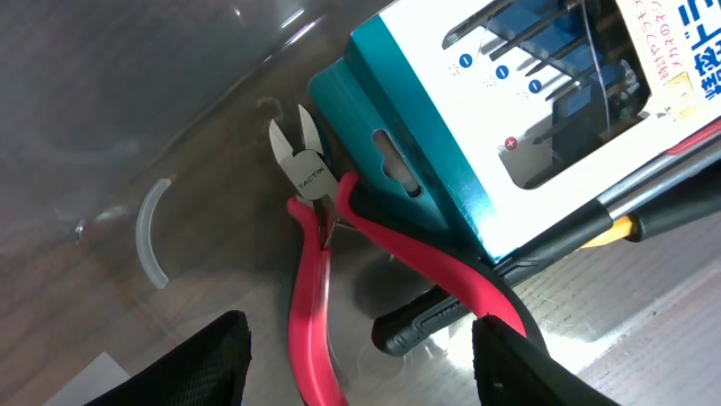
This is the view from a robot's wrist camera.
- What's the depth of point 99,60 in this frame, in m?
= 0.114
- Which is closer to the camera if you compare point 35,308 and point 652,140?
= point 652,140
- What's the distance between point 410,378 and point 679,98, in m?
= 0.126
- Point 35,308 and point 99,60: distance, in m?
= 0.089
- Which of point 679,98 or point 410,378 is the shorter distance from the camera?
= point 679,98
